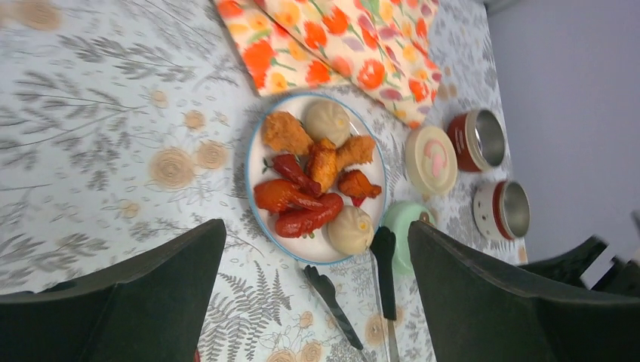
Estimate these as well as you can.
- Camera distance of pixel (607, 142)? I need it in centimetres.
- 65.7 cm.
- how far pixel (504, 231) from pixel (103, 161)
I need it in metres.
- 0.605 m.
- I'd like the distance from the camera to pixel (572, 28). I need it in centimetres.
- 69.2 cm.
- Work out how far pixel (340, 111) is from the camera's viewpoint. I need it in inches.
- 15.3 in.
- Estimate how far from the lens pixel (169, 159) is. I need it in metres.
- 0.308 m.
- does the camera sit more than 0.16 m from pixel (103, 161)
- Yes.
